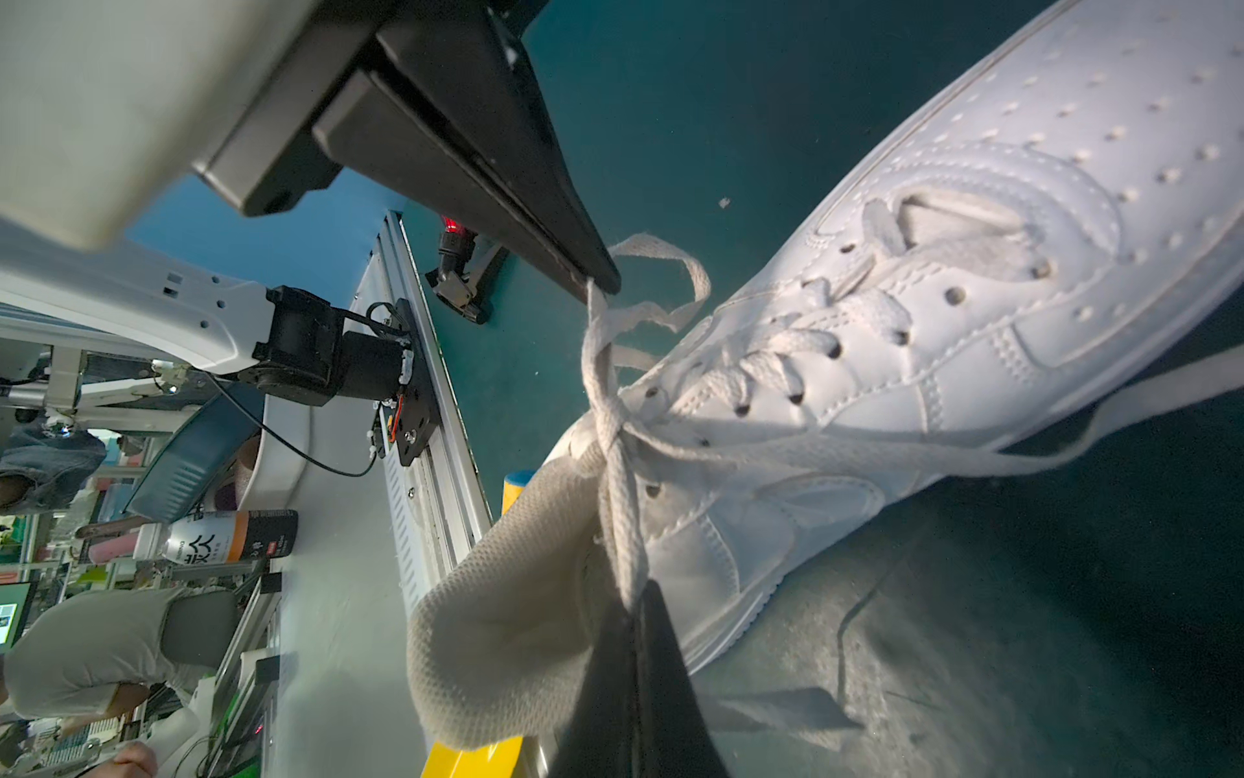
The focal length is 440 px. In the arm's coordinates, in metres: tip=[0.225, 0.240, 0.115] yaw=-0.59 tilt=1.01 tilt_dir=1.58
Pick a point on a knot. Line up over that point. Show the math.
Knot: pixel (610, 425)
Spot straight below the gripper: (682, 589)
Gap right in the picture: about 0.000 m
Gap up in the picture: about 0.036 m
Picture right, in the arm's axes = (cos(yaw), sin(yaw)) = (cos(-0.59), sin(-0.59)) = (0.831, -0.556)
Picture up, in the arm's axes = (-sin(yaw), cos(yaw)) = (0.556, 0.831)
Move = gap right * picture right + gap up * picture up = 0.000 * (0.831, -0.556) + 0.036 * (0.556, 0.831) = (0.020, 0.030) m
New position = tip + move = (0.225, 0.240) + (0.020, 0.030) = (0.245, 0.270) m
Distance to move = sqrt(0.020^2 + 0.030^2) = 0.036 m
Lined up to begin with (within 0.02 m)? 0.036 >= 0.02, so no
